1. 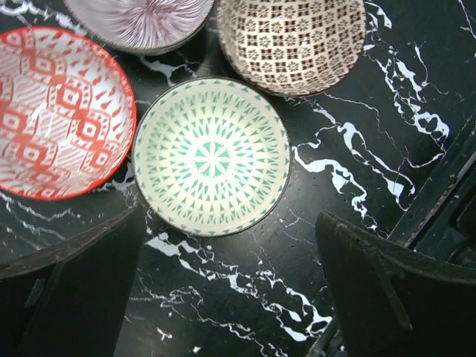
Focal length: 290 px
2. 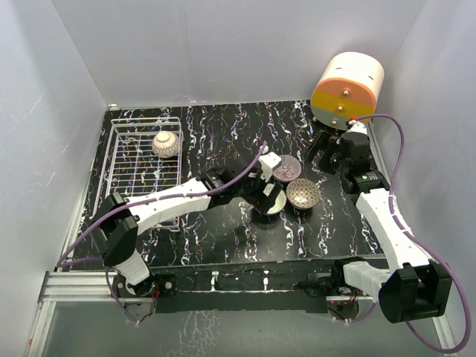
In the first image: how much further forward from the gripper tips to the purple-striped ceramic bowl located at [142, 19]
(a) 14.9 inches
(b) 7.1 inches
b
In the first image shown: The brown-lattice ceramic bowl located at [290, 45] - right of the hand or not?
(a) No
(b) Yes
b
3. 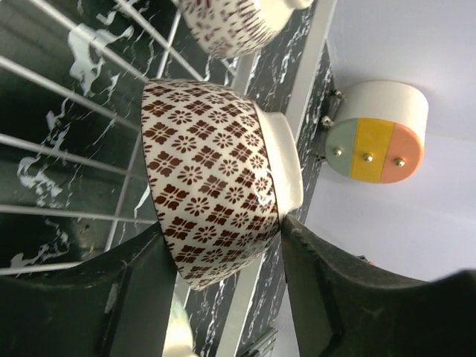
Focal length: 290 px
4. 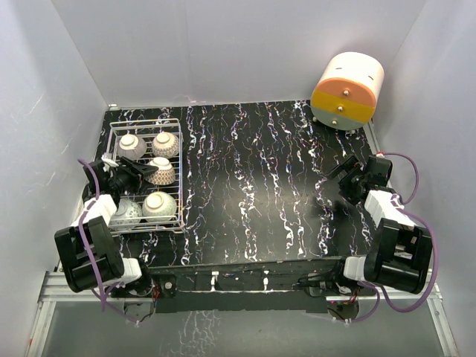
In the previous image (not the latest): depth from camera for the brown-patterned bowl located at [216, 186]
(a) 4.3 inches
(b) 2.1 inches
a
